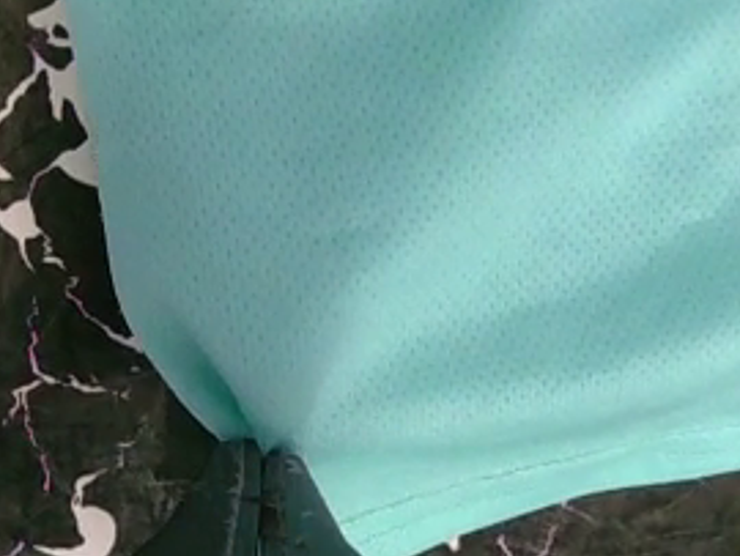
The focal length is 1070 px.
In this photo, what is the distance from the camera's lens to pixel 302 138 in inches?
5.94

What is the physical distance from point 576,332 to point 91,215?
0.247 ft

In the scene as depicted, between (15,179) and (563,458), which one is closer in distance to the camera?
(15,179)

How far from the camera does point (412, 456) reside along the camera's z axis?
170 millimetres

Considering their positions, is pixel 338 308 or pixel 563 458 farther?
pixel 563 458

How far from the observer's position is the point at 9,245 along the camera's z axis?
0.15 meters

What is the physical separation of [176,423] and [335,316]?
33 millimetres

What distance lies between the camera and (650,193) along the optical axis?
16.4 centimetres

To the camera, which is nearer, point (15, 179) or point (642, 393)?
point (15, 179)

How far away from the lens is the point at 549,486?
185mm

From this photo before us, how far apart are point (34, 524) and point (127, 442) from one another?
0.83 inches

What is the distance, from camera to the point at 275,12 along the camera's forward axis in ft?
0.48

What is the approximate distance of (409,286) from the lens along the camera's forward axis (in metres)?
0.16

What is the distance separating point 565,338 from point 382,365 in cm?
2.9

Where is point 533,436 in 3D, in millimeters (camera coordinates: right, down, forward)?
(26, 26, 174)

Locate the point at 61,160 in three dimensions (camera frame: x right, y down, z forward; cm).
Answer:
(-4.4, -1.7, 15.1)

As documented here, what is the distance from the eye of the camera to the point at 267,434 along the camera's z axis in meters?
0.16

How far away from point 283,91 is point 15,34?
37 millimetres

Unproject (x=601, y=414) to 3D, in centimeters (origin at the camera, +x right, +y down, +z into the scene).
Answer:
(3.7, 2.2, 17.3)

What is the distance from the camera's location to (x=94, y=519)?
6.74 inches

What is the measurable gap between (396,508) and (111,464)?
0.05 meters
